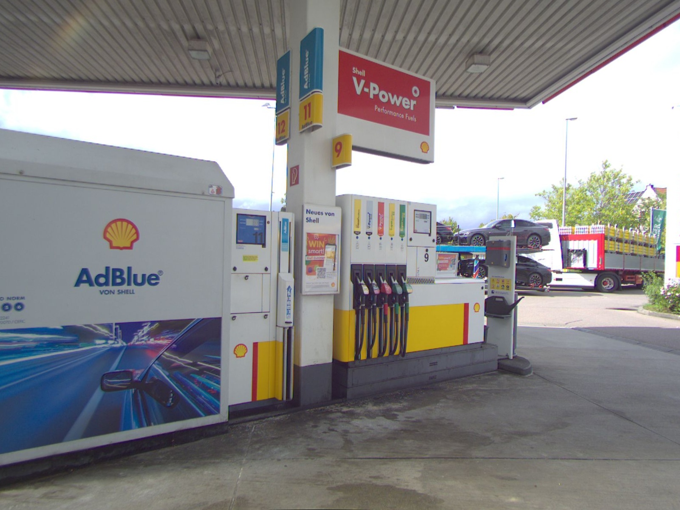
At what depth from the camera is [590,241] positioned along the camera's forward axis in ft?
77.1

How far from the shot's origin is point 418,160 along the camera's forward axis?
5.39m

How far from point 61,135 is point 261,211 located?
166cm

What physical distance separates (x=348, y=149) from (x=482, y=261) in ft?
9.99

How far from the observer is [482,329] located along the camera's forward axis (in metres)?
6.44

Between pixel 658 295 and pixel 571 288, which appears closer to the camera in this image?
pixel 658 295

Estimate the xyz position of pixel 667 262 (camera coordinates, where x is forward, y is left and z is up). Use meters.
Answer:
(15.44, -11.68, -0.24)

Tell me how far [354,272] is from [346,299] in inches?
11.7

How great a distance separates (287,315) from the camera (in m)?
4.29

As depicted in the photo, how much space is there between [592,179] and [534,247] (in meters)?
50.3

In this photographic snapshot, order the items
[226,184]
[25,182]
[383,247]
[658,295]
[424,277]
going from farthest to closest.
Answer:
[658,295] > [424,277] > [383,247] > [226,184] > [25,182]

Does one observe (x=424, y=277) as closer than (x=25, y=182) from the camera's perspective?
No

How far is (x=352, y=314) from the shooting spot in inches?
177

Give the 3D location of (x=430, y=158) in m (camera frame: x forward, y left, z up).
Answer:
(5.34, -1.13, 1.17)

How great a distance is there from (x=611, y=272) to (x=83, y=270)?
1061 inches

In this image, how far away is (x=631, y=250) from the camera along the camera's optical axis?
2776 centimetres

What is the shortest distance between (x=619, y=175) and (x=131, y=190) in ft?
227

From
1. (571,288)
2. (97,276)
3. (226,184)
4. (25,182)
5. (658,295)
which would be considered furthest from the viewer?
(571,288)

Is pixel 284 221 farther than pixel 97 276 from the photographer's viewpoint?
Yes

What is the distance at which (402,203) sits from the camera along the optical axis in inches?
193

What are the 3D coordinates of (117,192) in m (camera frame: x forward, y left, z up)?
(3.06, 1.66, 0.45)

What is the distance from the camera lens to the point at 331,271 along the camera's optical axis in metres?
4.38

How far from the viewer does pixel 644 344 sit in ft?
27.4
